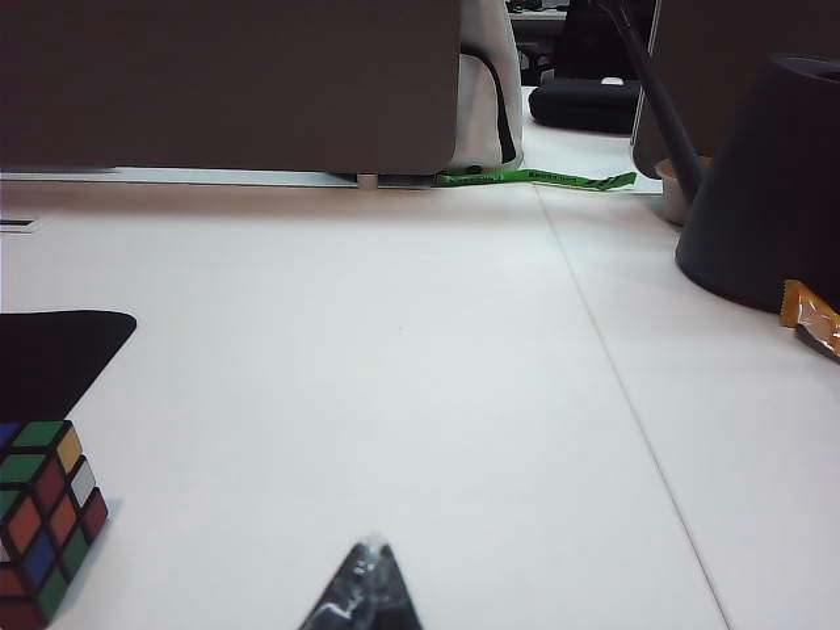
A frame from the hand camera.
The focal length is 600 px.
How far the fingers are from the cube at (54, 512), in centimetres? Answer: Around 20.8 cm to the cube at (54, 512).
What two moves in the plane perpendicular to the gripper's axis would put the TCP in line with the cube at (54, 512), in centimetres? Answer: Go 14.4 cm to the left and 11.3 cm down.
